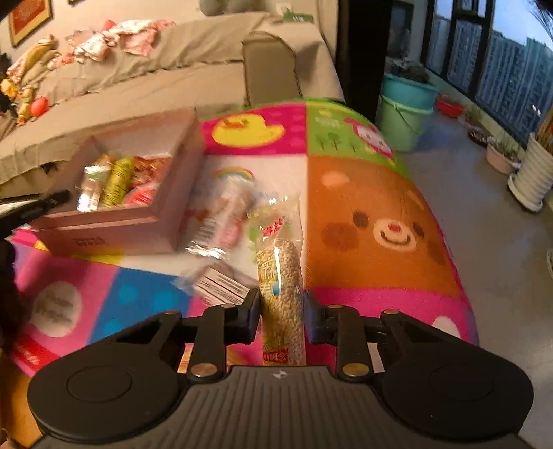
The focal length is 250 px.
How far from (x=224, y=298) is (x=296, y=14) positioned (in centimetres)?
140.2

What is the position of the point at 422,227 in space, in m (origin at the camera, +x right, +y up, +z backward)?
(0.170, 0.003, -0.276)

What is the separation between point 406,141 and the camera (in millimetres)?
1317

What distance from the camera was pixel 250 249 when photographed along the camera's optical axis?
0.829 ft

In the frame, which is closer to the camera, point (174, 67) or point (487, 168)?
point (174, 67)

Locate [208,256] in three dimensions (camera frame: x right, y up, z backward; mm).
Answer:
(-71, -25, -246)

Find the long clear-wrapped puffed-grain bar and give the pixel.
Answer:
[281, 276]

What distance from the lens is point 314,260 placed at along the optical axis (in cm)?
23.9

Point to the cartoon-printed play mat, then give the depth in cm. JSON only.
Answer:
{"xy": [373, 221], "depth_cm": 26.7}

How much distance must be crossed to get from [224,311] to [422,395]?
0.238 feet

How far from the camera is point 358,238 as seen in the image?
253 mm

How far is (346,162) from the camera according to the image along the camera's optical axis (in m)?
0.338

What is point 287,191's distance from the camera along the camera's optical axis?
0.999 ft

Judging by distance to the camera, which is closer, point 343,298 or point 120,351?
point 120,351

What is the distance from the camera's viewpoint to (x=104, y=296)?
21.1 centimetres

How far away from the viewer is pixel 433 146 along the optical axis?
145.5cm

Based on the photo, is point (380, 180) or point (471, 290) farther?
point (471, 290)

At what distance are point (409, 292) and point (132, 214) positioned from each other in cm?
26.2

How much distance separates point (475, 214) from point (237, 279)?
1.400 m
